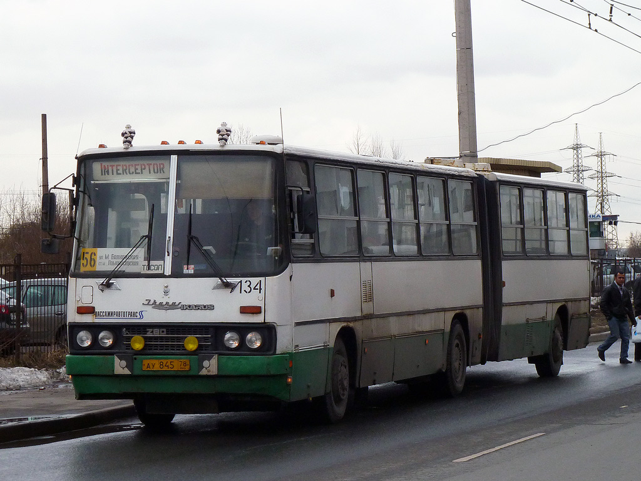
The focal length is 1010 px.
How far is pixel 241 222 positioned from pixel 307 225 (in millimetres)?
650

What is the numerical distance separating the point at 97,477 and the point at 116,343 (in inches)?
82.2

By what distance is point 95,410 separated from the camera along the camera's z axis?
1168 cm

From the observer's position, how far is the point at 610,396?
44.5 ft

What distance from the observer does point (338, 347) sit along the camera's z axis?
36.7 feet

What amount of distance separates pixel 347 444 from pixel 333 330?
1487 millimetres

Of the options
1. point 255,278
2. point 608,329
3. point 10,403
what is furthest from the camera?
point 608,329

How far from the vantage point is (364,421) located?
11.7 metres

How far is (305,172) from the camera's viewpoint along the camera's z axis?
10781 millimetres

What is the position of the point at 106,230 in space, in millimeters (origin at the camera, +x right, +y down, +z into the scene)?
(-2182, -105, 10344)

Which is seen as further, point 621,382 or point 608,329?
point 608,329

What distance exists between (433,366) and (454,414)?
131 centimetres

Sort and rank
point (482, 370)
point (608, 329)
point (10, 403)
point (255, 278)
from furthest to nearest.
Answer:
point (608, 329) → point (482, 370) → point (10, 403) → point (255, 278)

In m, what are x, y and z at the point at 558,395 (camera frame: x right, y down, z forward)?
(3.28, 2.14, 14.01)

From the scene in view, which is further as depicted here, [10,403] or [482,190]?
[482,190]

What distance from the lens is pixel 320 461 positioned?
29.2 feet

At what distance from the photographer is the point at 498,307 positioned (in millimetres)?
15375

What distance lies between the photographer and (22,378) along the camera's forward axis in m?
14.4

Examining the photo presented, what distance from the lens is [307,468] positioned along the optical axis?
8.55 metres

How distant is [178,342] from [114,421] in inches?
96.8

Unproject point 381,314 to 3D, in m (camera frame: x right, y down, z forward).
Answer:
(0.73, 0.89, 12.12)

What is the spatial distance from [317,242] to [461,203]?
435 cm

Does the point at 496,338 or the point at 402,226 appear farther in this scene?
the point at 496,338
